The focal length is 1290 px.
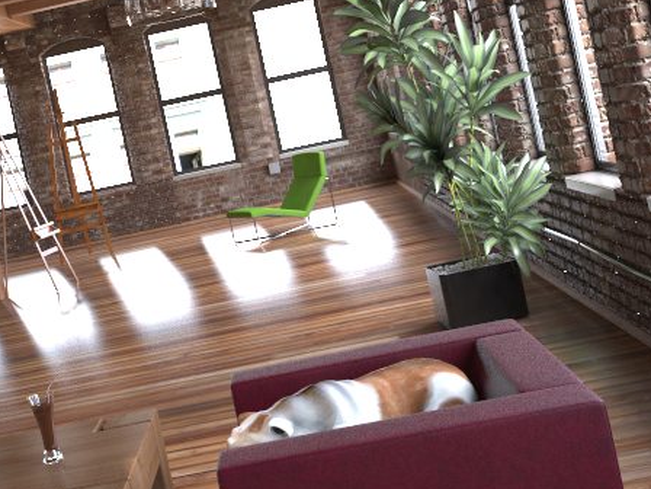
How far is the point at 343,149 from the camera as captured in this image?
17.6 meters

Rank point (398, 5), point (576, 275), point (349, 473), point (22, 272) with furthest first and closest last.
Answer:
point (22, 272), point (576, 275), point (398, 5), point (349, 473)

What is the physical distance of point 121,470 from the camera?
127 inches

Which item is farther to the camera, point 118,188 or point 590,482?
point 118,188

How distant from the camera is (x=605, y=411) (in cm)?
292

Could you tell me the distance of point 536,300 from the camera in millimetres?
7400

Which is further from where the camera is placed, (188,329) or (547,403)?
(188,329)

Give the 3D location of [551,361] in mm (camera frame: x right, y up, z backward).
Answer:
(554, -286, -3338)

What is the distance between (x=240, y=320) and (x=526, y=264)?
2.43 metres

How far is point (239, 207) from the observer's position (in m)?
17.6

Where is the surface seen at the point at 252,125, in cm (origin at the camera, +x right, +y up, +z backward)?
(-100, 161, -1752)

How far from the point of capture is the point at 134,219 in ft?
57.7

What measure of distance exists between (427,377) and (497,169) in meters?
3.99

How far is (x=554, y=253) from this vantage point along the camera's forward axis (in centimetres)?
769

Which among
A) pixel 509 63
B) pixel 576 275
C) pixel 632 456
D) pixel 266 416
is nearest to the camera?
pixel 266 416

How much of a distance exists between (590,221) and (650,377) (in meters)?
1.34

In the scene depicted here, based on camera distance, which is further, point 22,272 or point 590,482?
point 22,272

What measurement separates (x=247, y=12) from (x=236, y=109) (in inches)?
52.6

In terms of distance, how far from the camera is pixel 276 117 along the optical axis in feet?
58.0

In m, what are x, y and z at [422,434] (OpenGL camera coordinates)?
(0.21, -0.41, -2.91)

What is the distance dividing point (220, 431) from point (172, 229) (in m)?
11.8

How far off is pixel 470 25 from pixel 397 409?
6.60 meters

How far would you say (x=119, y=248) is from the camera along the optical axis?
1615cm
